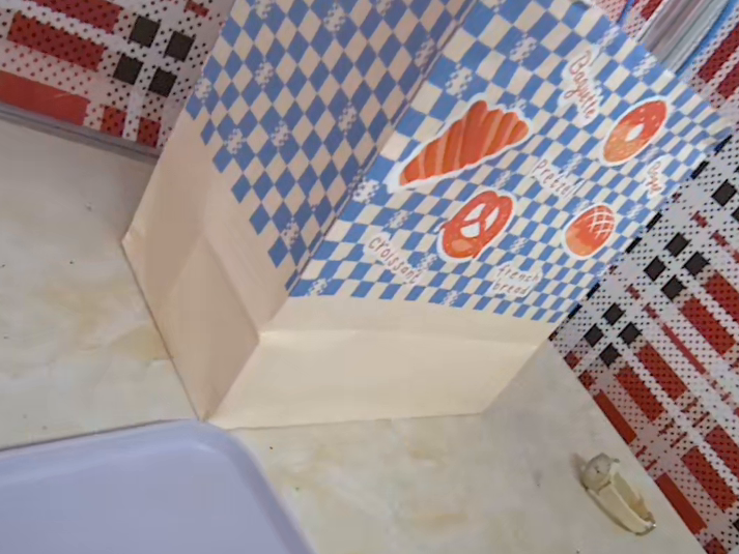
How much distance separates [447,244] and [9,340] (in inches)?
9.23

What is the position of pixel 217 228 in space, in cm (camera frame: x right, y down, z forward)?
(-8.3, -2.3, 39.3)

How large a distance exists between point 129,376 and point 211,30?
0.324m

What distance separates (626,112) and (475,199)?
0.099m

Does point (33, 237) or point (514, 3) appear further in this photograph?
point (33, 237)

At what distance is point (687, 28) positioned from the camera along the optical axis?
789mm

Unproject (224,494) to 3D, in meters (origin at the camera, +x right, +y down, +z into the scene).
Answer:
(-0.075, 0.108, 0.361)

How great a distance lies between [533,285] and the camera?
0.486 metres

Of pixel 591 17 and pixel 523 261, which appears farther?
pixel 523 261

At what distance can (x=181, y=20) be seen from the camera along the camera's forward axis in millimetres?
594

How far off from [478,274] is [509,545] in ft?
0.603

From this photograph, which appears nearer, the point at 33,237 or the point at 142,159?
the point at 33,237

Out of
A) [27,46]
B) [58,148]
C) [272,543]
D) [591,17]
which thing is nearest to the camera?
[591,17]

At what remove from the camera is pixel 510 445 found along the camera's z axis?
0.573 m

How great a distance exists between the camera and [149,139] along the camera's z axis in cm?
63.7

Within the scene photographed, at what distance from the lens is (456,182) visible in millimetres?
355

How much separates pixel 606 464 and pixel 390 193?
37.5 cm

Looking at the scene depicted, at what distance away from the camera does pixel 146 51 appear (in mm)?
598

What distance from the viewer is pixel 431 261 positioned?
0.396 metres

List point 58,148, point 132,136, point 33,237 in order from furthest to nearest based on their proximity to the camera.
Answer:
point 132,136, point 58,148, point 33,237

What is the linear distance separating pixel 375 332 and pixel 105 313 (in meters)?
0.160

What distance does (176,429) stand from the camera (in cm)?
36.6

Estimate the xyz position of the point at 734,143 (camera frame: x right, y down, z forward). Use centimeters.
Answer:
(38.8, -12.9, 75.0)
